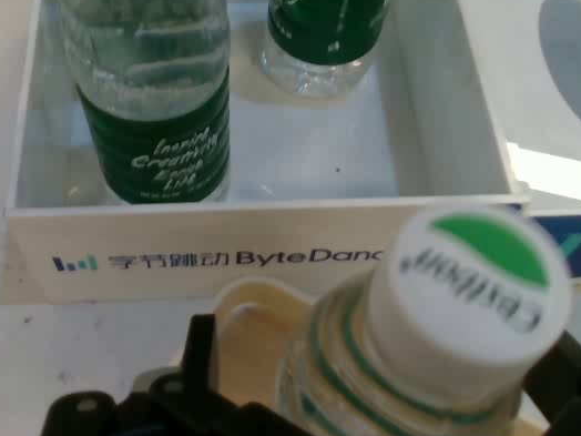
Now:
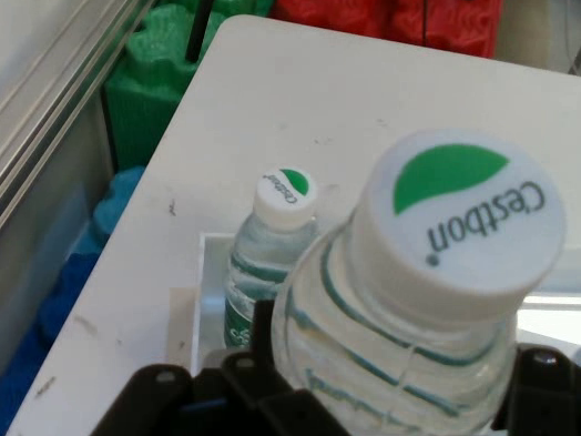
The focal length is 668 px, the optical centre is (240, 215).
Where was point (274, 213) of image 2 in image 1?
out of view
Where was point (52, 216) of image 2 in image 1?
out of view
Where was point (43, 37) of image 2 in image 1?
out of view
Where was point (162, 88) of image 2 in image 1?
out of view
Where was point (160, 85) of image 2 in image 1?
out of view
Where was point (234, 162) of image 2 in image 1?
out of view
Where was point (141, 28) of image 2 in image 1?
out of view
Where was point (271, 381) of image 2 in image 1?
on the gripper
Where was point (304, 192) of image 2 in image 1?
out of view
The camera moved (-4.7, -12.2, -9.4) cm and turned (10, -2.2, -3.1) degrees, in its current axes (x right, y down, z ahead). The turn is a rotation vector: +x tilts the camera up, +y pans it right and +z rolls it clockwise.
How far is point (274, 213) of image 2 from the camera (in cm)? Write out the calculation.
Same point in image 1: out of view, so can't triangulate
Estimated depth ≈ 34.2 cm
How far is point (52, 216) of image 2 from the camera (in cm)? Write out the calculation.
Same point in image 1: out of view, so can't triangulate
Estimated depth ≈ 93.1 cm
